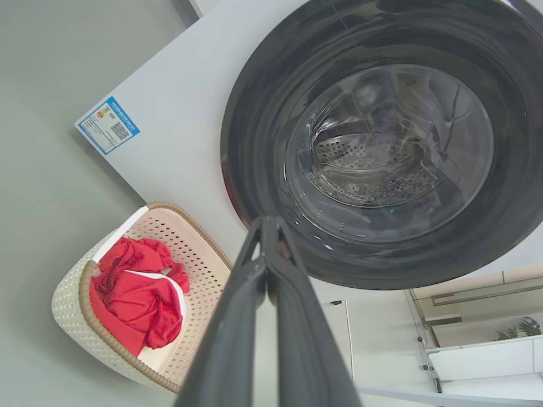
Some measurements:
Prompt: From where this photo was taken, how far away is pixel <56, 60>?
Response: Roughly 53.5 centimeters from the viewpoint.

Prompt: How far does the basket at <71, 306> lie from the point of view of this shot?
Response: 35.7 centimeters from the camera.

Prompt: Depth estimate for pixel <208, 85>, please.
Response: Close to 42.6 centimeters.

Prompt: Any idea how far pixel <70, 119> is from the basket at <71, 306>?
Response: About 36.9 centimeters apart.

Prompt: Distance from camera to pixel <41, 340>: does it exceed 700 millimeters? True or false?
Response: False

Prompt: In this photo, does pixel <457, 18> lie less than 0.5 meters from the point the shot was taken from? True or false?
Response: True

